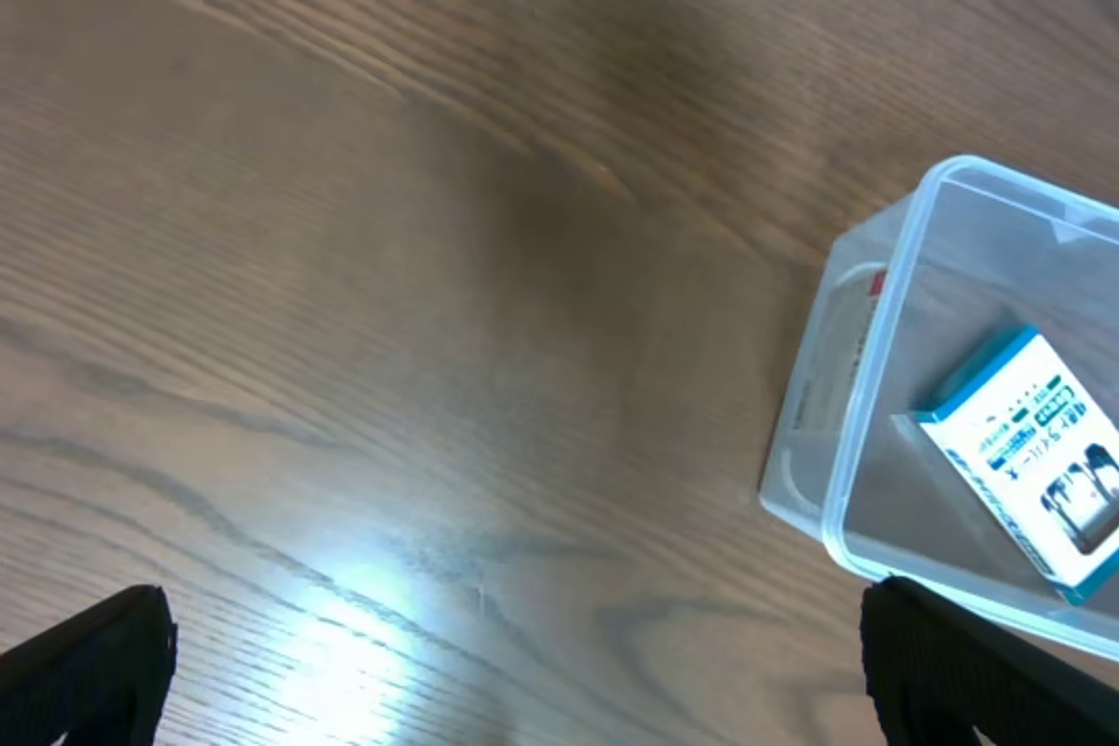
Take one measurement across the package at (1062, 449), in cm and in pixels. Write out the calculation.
Actual span ≈ 7.8 cm
Edges: (990, 510), (1105, 415)
Span in pixels = √((1105 - 990)² + (510 - 415)²) = 149 px
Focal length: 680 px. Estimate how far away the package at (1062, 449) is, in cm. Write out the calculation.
Depth = focal length · actual span / span in pixels = 680 · 7.8 / 149 = 35.6 cm
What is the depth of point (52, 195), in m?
0.339
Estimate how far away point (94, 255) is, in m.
0.340
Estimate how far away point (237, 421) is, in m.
0.344
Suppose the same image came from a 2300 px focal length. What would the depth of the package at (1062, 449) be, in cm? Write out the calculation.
Depth = focal length · actual span / span in pixels = 2300 · 7.8 / 149 = 120.4 cm
